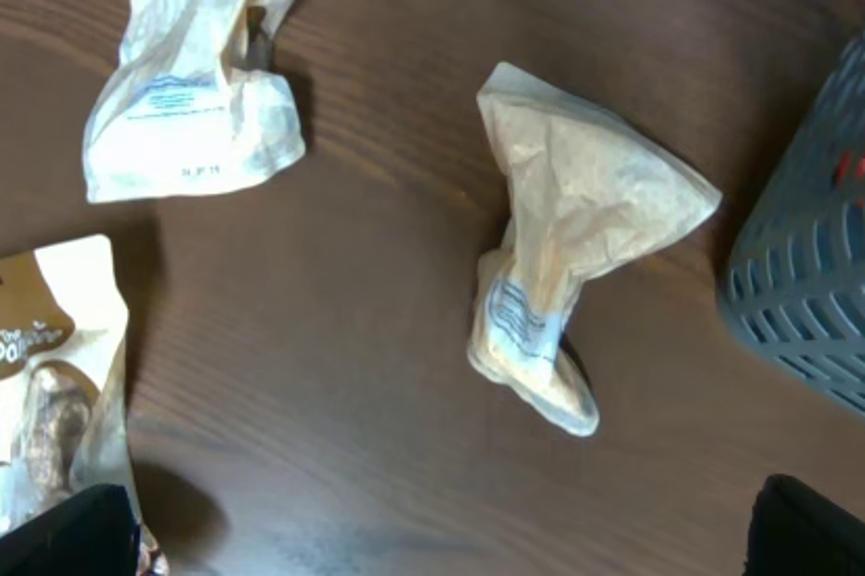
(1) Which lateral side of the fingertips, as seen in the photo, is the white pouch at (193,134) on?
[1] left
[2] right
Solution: [1] left
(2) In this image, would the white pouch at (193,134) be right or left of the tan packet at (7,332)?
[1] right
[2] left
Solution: [1] right
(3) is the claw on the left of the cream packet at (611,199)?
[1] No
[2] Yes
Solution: [2] Yes
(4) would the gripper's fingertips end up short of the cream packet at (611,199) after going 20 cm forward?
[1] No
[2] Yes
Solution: [2] Yes
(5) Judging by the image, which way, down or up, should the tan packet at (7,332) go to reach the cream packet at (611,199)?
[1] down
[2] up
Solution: [2] up
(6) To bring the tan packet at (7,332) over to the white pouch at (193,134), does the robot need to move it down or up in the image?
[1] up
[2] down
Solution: [1] up
